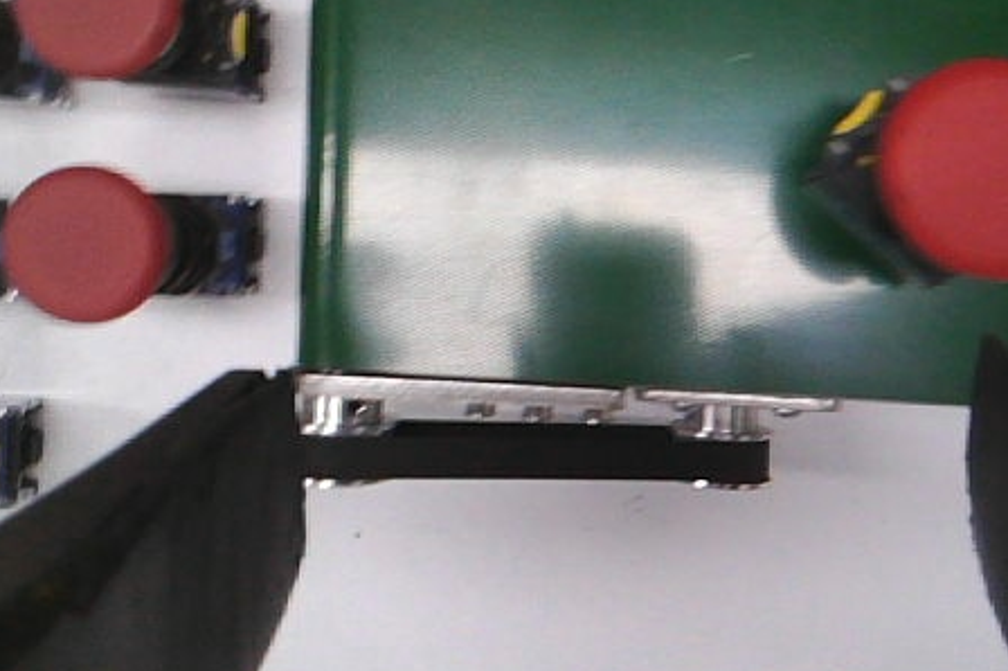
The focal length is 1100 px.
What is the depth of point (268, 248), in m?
0.332
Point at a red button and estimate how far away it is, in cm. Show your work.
Location: (993, 151)
Edges: (994, 59), (994, 278)
Size in pixels = 278 - 59 = 219 px
Actual size ≈ 3.9 cm
Depth = focal length * actual size / size in pixels = 1100 * 3.9 / 219 = 19.6 cm
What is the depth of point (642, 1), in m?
0.265
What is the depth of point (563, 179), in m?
0.263
